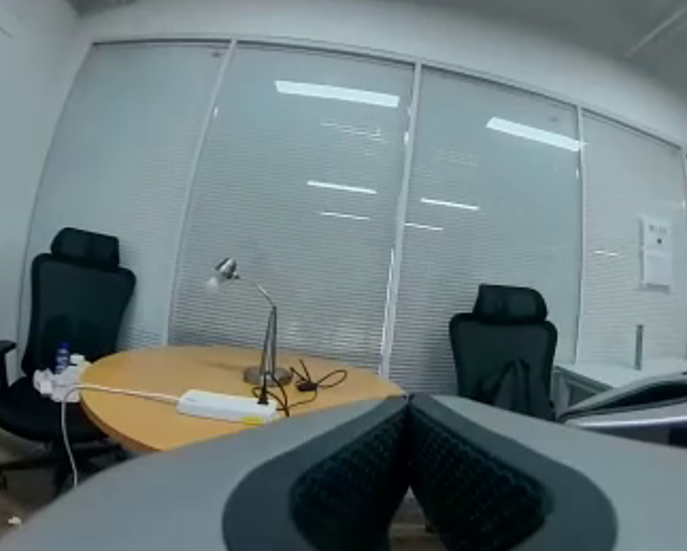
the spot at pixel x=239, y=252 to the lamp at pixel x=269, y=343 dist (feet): 2.2
